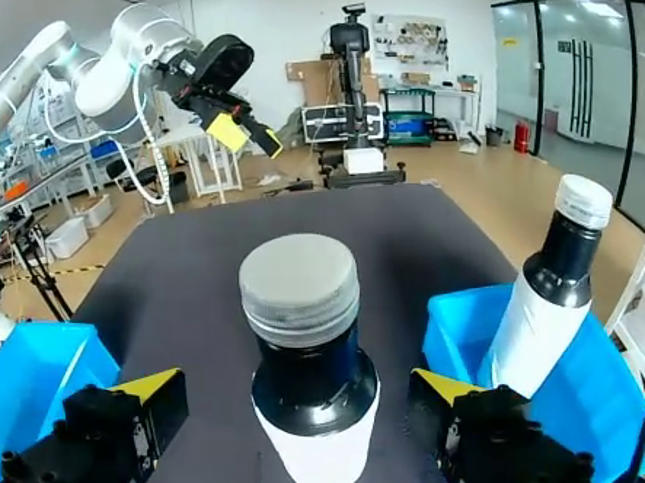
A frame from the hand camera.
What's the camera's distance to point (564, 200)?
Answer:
14.4 cm
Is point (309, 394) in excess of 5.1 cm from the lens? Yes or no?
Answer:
yes
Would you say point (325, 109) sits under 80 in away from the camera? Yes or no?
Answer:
no
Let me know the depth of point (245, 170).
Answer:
329.8 cm
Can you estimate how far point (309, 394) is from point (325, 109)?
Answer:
355.6 cm
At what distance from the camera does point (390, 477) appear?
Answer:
18.4 cm
